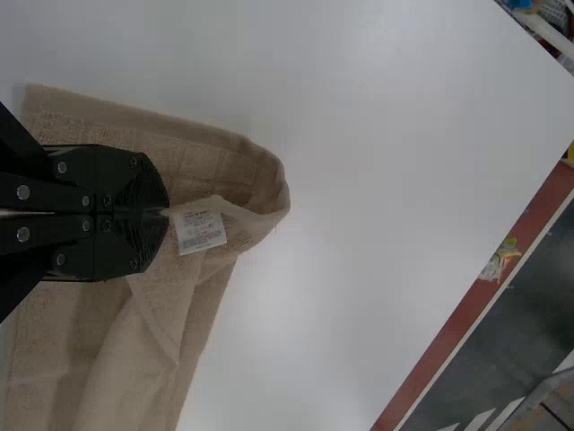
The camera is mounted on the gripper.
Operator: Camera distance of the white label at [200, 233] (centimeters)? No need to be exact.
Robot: 27
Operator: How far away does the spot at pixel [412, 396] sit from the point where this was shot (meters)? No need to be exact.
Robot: 3.10
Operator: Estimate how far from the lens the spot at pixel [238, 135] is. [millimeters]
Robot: 257
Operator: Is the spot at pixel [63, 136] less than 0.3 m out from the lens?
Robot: Yes.
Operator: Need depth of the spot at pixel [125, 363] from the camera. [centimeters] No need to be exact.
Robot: 30
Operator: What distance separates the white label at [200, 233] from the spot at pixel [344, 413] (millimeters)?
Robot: 482
